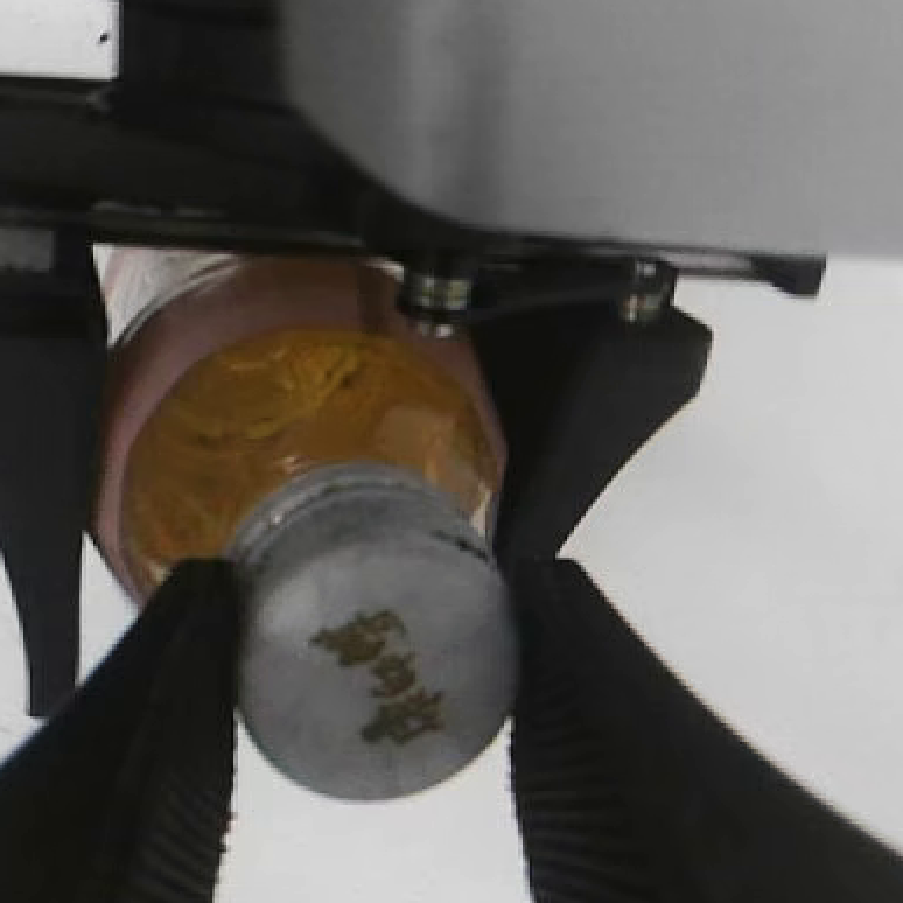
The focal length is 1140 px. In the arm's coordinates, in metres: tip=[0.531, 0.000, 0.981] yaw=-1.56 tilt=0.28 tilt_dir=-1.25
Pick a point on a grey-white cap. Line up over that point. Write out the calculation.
Grey-white cap: pixel (376, 635)
Going straight down, the gripper lands at: (379, 651)
Error right in the image ≈ -0.003 m
Error up in the image ≈ 0.008 m
Image right, in the arm's axes = (cos(yaw), sin(yaw)) = (cos(-1.56), sin(-1.56)) = (0.011, -1.000)
Image up, in the arm's axes = (-sin(yaw), cos(yaw)) = (1.000, 0.011)
Move = error right × image right + error up × image up = -0.003 × (0.011, -1.000) + 0.008 × (1.000, 0.011) = (0.008, 0.003) m
Goal = tip + move = (0.531, 0.000) + (0.008, 0.003) = (0.539, 0.003) m
Length of the move = √(0.008² + 0.003²) = 0.009 m
Lined up to begin with (within 0.02 m)? 0.009 < 0.02, so yes
